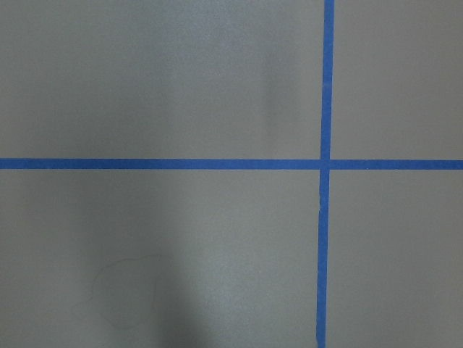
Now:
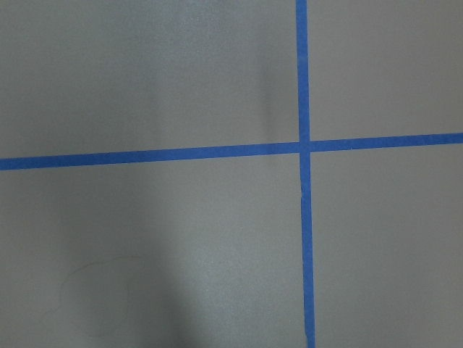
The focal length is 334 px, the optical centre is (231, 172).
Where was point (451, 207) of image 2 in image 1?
[458, 228]
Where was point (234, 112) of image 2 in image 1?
[263, 129]
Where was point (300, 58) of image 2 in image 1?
[325, 84]
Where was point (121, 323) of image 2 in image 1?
[146, 318]
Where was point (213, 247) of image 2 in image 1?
[236, 252]
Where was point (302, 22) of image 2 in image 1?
[328, 52]
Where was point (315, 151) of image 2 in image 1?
[334, 169]
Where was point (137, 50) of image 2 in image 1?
[179, 69]
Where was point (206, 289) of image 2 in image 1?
[227, 291]
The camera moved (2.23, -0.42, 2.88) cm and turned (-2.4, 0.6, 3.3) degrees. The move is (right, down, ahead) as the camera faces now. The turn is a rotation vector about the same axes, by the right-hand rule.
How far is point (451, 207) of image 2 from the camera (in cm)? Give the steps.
In image 1: (458, 228)
Lens distortion: small
Without the rotation = (458, 228) rotated by (2.4, -0.6, -3.3) degrees = (454, 201)
Parallax in y = 201 - 207 = -6 px, too small to triangulate
Depth ≈ 32.8 cm
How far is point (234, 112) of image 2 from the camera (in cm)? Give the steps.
In image 1: (263, 129)
Lens distortion: small
Without the rotation = (263, 129) rotated by (2.4, -0.6, -3.3) degrees = (257, 113)
Parallax in x = 257 - 234 = 23 px
Pixels from centre = 257 - 231 = 26 px
Depth = (focal length * move right - pixels from centre * move ahead) / parallax = (334 * 2.23 - 26 * 2.88) / 23 = (744.82 - 74.88) / 23 = 669.94 / 23 = 29.1 cm
